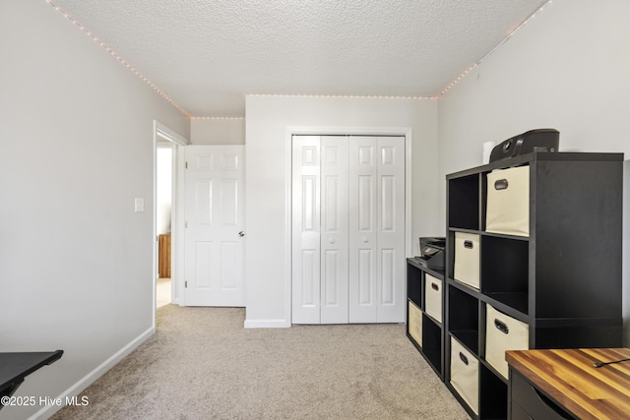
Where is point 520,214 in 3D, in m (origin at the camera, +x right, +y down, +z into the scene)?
(0.93, 0.02, 1.30)

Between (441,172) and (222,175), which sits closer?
(441,172)

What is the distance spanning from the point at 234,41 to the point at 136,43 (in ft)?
2.41

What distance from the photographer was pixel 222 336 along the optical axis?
2.80m

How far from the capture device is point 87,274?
6.56ft

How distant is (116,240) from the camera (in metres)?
2.32

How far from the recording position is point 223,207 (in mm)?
3678

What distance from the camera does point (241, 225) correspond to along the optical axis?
144 inches

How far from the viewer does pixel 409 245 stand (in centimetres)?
310

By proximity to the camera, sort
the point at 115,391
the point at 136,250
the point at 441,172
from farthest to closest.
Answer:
1. the point at 441,172
2. the point at 136,250
3. the point at 115,391

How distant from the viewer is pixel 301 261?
10.2ft

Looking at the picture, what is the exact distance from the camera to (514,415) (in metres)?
1.04

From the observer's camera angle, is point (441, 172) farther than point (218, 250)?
No

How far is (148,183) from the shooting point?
278 cm

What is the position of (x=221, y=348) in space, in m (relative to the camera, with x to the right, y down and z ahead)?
(-0.83, 1.24, 2.56)

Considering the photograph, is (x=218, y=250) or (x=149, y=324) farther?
(x=218, y=250)

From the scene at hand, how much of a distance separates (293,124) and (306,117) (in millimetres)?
154

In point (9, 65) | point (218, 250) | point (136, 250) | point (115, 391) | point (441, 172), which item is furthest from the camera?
point (218, 250)

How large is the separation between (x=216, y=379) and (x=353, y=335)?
132 cm

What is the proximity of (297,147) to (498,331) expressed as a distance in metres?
2.35

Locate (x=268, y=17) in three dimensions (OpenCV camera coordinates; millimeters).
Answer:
(-295, -1216, 1813)

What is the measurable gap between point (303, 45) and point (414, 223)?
6.74 feet

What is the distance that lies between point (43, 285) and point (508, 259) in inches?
105
